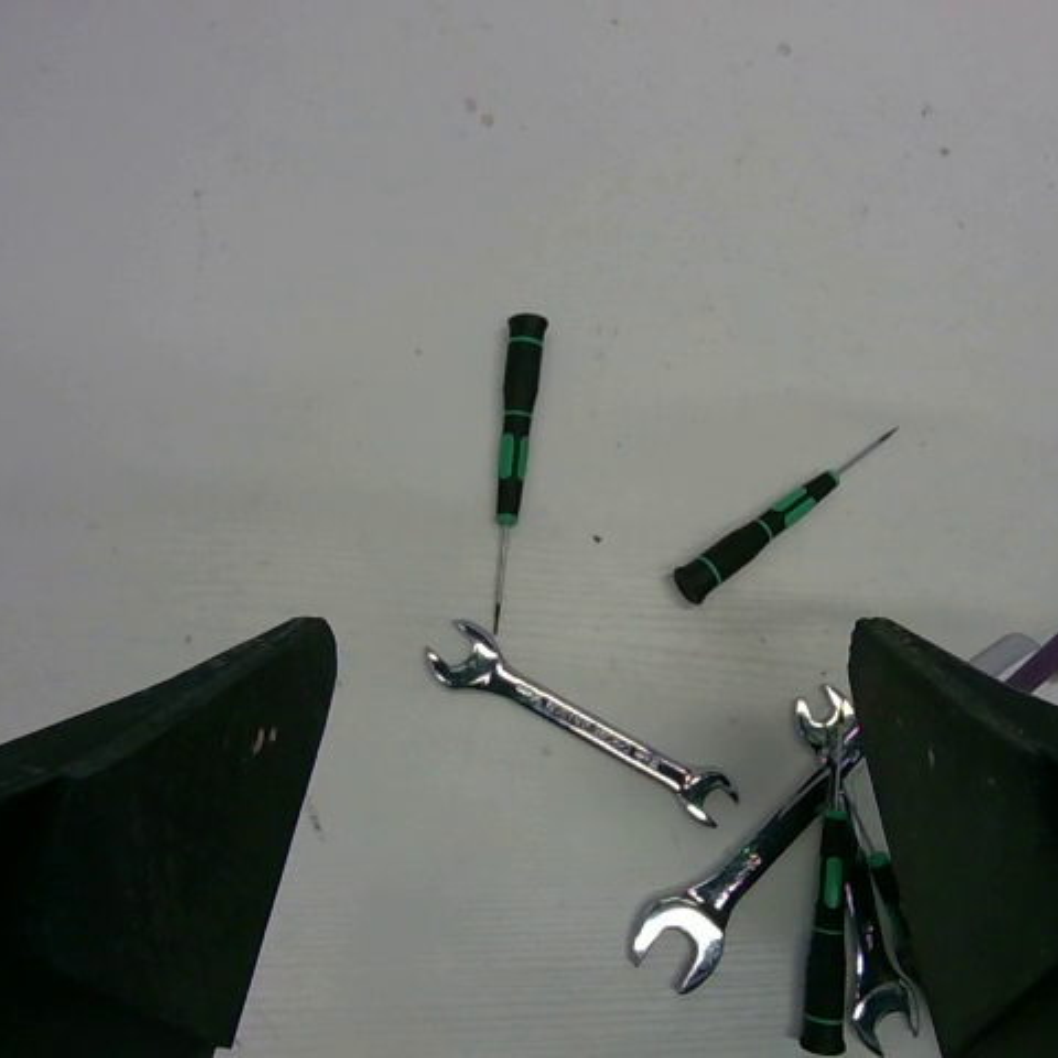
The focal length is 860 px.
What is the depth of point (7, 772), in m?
0.081
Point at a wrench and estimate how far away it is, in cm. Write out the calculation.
Position in the image: (481, 671)
Edges: (467, 659), (704, 801)
Size in pixels = √((704 - 467)² + (801 - 659)²) = 276 px
True size ≈ 11.9 cm
Depth = focal length · true size / size in pixels = 860 · 11.9 / 276 = 37.1 cm
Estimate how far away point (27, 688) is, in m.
0.328
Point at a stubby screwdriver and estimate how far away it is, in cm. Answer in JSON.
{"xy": [717, 563], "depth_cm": 38.8}
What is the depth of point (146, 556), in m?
0.348
